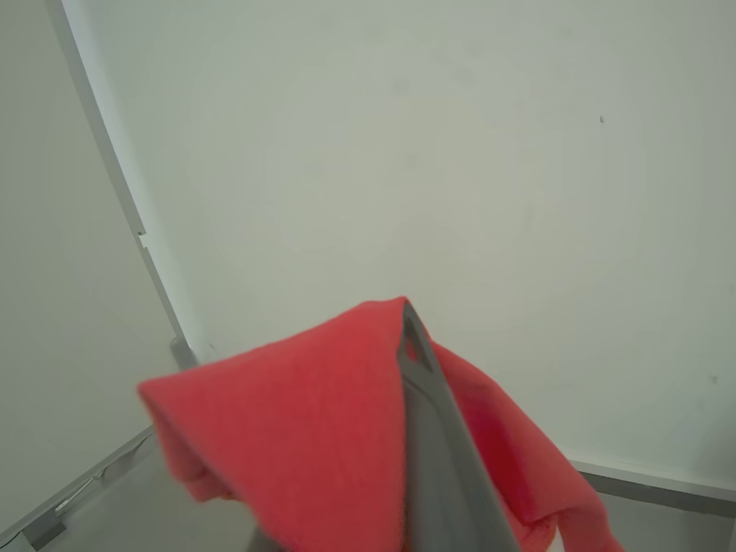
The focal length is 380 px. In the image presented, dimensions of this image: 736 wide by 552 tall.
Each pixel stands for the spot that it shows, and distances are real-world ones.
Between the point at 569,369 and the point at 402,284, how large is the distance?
290 mm

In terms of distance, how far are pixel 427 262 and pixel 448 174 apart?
138 mm

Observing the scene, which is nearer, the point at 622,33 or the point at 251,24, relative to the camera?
the point at 622,33

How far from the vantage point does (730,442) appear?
42.6 centimetres

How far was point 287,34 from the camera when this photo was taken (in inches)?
22.82

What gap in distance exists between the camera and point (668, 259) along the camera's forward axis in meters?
0.406

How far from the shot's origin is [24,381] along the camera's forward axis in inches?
27.36

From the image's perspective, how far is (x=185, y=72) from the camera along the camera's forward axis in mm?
722

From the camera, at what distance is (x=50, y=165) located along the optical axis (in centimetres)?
71.5

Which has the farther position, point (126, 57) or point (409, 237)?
point (126, 57)

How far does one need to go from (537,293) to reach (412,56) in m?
0.354

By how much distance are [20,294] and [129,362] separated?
0.802 feet

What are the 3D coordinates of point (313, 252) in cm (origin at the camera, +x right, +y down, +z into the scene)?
(-9.9, -4.5, 71.7)

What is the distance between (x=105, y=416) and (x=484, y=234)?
0.862m

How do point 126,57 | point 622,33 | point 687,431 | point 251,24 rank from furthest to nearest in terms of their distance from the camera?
point 126,57, point 251,24, point 687,431, point 622,33

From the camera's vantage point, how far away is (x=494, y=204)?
499 millimetres

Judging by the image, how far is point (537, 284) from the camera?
1.646 feet

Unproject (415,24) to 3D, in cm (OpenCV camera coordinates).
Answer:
(6.1, -31.2, 47.7)

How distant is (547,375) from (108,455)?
92.0 centimetres

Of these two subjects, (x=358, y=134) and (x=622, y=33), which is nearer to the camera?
(x=622, y=33)

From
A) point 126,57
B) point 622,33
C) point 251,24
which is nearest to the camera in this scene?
point 622,33

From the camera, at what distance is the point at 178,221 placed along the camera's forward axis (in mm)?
905

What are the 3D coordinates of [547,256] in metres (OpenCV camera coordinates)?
(0.240, -0.028, 0.484)
